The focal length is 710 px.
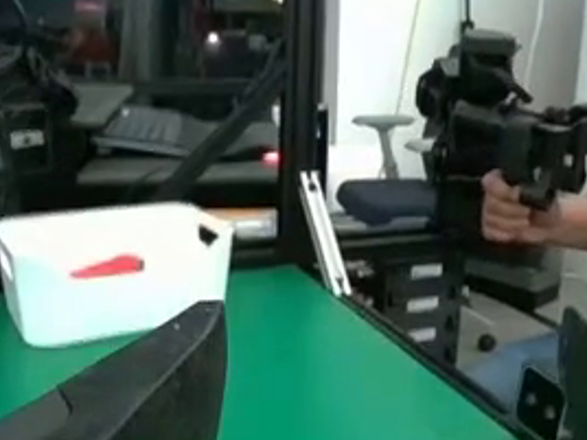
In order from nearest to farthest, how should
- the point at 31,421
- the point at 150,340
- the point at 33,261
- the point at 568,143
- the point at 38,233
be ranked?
the point at 31,421 → the point at 150,340 → the point at 33,261 → the point at 38,233 → the point at 568,143

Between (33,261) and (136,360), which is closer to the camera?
(136,360)

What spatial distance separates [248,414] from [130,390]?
44.8 cm

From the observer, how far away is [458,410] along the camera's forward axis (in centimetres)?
51.6

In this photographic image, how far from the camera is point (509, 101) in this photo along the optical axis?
2.942 ft

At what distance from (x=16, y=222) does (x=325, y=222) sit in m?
0.316

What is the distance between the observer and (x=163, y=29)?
11.517 feet

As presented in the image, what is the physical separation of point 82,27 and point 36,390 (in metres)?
0.955

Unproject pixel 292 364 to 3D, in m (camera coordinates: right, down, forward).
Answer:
(0.000, 0.118, 0.584)

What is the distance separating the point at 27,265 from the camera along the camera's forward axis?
0.582 m

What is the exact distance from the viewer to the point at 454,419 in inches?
19.76

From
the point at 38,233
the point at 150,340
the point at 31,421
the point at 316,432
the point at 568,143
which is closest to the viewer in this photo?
the point at 31,421

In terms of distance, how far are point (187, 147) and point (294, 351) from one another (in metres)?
0.573

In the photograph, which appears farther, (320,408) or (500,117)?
(500,117)

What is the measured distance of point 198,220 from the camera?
0.739 meters

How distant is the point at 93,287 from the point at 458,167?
0.517m

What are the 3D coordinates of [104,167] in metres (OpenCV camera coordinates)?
(-0.280, -0.079, 1.071)

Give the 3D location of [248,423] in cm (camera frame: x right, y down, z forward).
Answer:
(-3.0, 14.1, 49.5)

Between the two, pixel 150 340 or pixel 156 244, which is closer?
pixel 150 340

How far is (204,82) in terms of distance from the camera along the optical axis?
11.772ft

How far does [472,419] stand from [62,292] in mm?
343

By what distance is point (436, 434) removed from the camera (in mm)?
482

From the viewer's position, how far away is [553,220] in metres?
0.848
